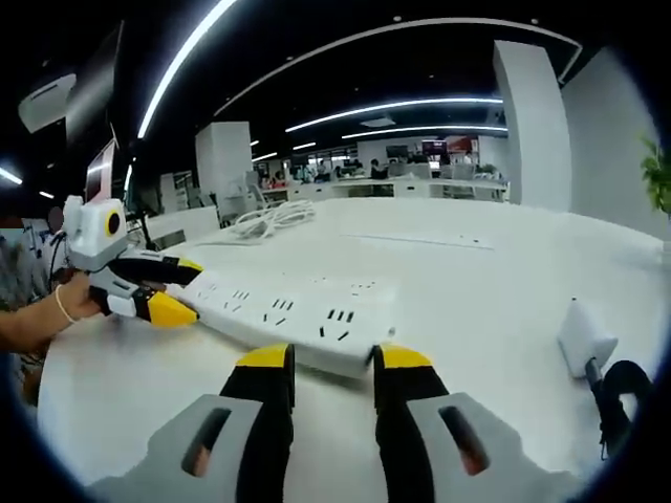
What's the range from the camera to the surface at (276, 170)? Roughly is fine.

About 208 in.

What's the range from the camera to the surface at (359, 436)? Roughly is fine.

About 3 in.

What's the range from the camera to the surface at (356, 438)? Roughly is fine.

About 3 in.

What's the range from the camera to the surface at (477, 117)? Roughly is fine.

About 145 in.

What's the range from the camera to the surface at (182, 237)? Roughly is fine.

About 68 in.

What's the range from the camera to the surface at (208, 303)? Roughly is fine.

About 7 in.

